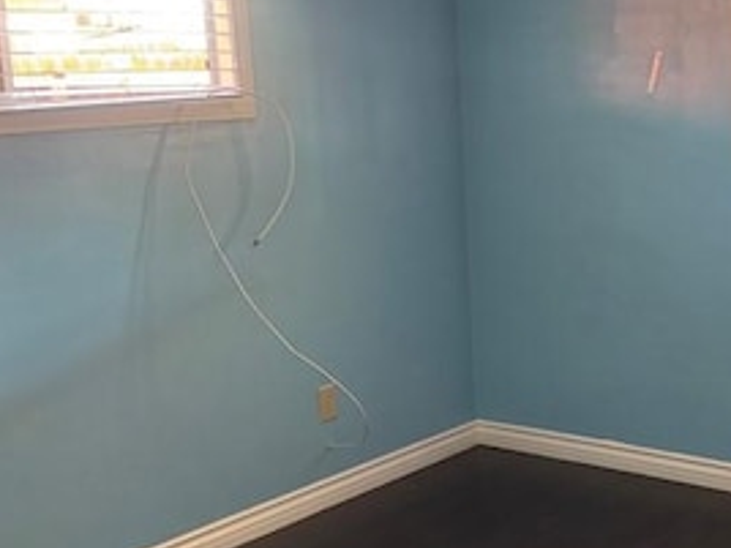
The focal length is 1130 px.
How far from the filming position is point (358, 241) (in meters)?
4.16

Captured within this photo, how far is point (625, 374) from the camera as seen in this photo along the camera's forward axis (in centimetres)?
413

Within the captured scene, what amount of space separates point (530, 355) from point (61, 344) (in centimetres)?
183

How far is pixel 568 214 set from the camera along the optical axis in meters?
4.22

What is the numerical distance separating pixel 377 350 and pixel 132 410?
1.02 m

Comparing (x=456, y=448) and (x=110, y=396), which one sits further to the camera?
(x=456, y=448)

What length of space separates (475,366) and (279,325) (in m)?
1.04

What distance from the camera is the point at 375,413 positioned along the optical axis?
167 inches

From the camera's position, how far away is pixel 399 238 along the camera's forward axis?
170 inches

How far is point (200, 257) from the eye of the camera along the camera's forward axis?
3.69 metres

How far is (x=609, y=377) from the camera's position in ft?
13.7

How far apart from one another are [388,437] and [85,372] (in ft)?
4.20

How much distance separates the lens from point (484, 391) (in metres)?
4.62

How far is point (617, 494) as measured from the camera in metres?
3.94

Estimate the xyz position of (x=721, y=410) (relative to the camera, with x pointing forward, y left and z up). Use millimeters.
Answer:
(3857, -1257, -485)

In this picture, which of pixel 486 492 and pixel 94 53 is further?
pixel 486 492

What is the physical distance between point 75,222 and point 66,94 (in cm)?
36

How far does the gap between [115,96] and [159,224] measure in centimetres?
40

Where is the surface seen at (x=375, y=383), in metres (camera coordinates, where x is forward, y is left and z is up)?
(4.24, -0.04, -0.41)

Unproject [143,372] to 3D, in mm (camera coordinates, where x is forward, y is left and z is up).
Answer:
(3582, 658, -300)

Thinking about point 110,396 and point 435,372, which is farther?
point 435,372
